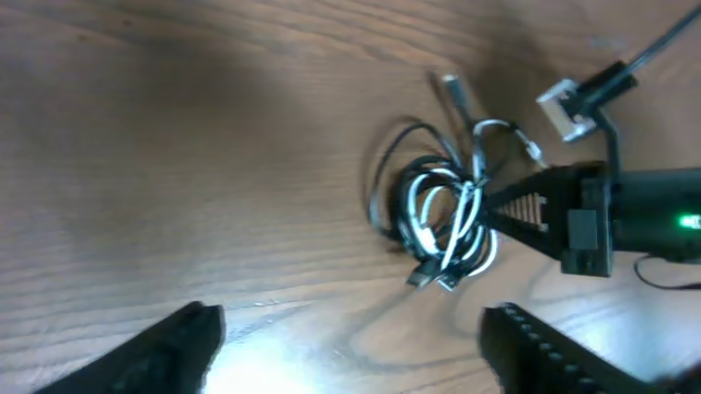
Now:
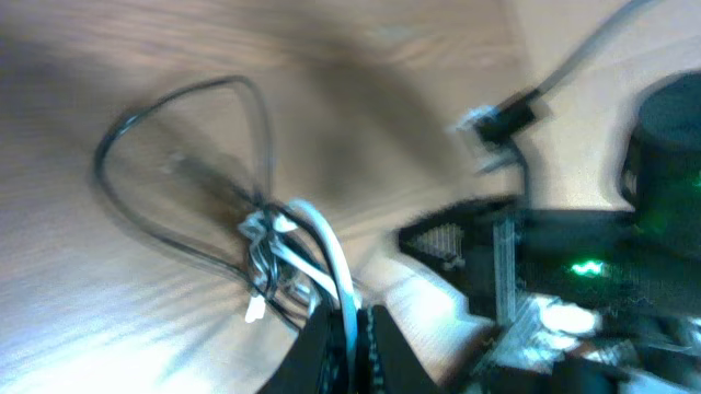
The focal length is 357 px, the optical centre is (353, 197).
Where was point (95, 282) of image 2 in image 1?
[353, 218]
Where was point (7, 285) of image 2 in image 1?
[307, 204]
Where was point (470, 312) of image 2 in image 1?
moved
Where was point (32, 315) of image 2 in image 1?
[317, 230]
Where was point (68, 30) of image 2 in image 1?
[361, 27]
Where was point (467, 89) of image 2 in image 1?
[682, 107]
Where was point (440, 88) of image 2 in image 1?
[650, 103]
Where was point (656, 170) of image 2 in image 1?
moved
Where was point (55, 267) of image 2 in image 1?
[332, 200]
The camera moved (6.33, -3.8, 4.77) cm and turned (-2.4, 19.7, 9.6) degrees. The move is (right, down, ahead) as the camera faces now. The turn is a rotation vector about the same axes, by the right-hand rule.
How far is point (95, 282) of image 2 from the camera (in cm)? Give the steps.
Match in image 1: (353, 218)
Lens distortion: small
With the camera's turn undone = (353, 218) rotated by (2.4, -19.7, -9.6) degrees = (228, 214)
Shift in x = 228 − 95 = 133 px
Pixels from centre = 228 − 353 = -125 px
Depth = (focal length × move right − pixels from centre × move ahead) ÷ shift = (357 × 6.33 − (-125) × 4.77) ÷ 133 = (2259.81 − (-596.25)) ÷ 133 = 2856.06 ÷ 133 = 21.5 cm
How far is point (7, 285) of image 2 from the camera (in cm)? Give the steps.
Match in image 1: (307, 204)
Lens distortion: small
With the camera's turn undone = (307, 204) rotated by (2.4, -19.7, -9.6) degrees = (172, 208)
Shift in x = 172 − 7 = 165 px
Pixels from centre = 172 − 353 = -181 px
Depth = (focal length × move right − pixels from centre × move ahead) ÷ shift = (357 × 6.33 − (-181) × 4.77) ÷ 165 = (2259.81 − (-863.37)) ÷ 165 = 3123.18 ÷ 165 = 18.9 cm
